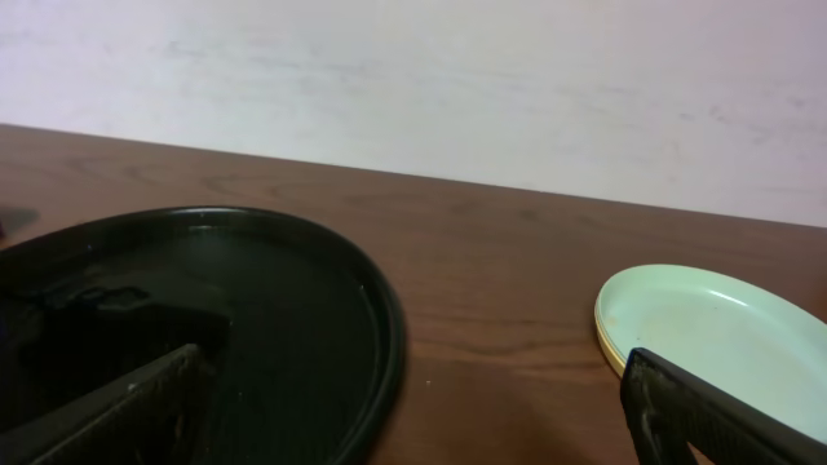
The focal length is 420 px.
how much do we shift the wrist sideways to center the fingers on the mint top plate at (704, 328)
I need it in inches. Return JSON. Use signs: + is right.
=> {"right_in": 10.1}
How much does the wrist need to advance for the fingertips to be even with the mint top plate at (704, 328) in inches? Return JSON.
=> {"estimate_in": 8.9}
